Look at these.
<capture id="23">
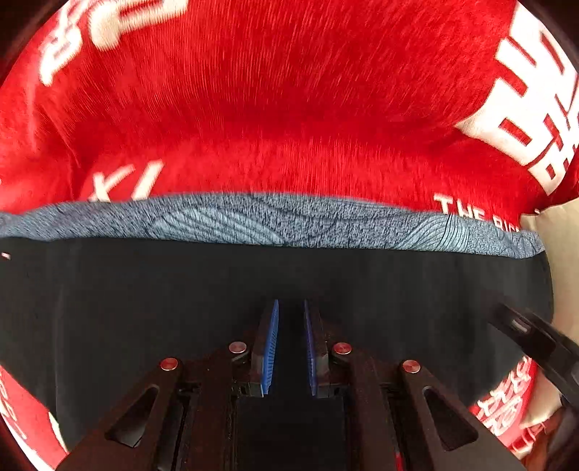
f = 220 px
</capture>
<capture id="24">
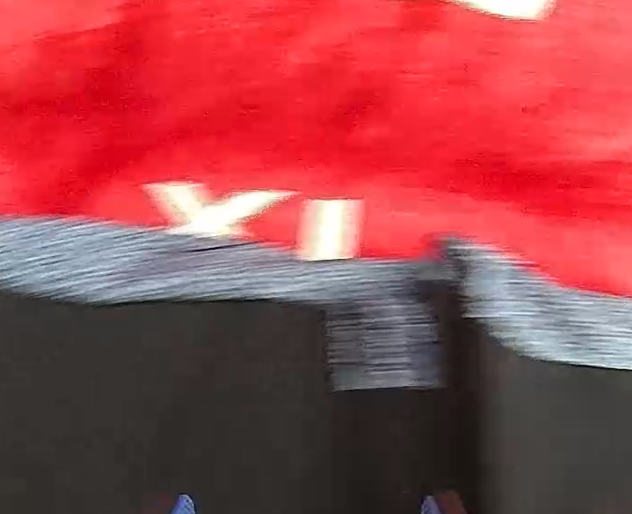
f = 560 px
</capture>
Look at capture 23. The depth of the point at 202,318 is 11.8 cm.
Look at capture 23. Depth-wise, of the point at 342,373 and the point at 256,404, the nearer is the point at 342,373.
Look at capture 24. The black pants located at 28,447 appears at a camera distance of 17.7 cm.
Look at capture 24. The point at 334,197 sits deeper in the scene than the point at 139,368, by 7.9 cm.
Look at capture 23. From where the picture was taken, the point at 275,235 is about 13.6 cm away.
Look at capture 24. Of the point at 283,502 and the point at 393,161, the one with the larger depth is the point at 393,161.
